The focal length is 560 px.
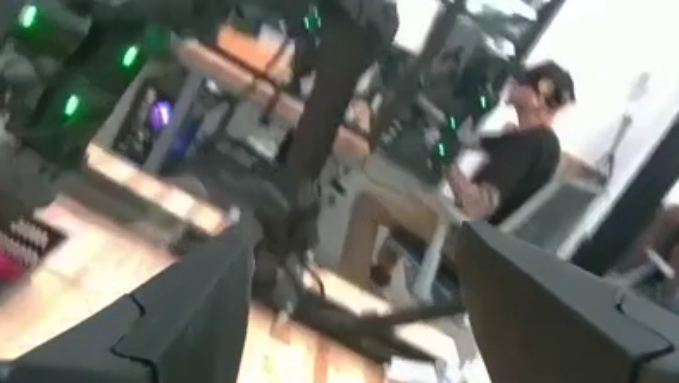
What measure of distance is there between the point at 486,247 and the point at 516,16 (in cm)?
477.0

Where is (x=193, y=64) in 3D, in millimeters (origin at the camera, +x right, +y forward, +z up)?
(-539, 2011, 469)

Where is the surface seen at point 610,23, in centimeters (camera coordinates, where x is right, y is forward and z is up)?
(205.3, 422.7, 127.7)

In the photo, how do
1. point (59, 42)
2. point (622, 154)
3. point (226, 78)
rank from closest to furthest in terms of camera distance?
point (59, 42), point (226, 78), point (622, 154)

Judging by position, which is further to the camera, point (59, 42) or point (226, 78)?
point (226, 78)

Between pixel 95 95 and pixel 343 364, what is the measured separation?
47.9 centimetres

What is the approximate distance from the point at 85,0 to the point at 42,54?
52 mm

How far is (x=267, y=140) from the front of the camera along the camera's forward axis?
3.333 metres

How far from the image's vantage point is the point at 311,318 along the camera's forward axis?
0.775 meters

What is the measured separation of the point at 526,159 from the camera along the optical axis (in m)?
2.274

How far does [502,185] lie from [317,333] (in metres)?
1.697

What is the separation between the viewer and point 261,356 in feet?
2.202

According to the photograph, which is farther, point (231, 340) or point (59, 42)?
point (59, 42)

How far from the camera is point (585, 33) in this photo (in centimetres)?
428.4

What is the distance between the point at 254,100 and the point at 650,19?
11.533ft

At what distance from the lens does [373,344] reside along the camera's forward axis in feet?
2.614

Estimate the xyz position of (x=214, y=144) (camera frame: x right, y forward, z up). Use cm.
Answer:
(-71.0, 312.2, 27.1)

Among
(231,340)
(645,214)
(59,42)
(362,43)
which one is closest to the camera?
(231,340)

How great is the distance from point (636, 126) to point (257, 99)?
3.455 meters

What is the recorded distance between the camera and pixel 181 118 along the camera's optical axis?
2.031 metres

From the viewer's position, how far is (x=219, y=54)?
2.116 meters

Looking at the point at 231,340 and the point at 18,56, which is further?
the point at 18,56

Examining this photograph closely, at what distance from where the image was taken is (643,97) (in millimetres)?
4290
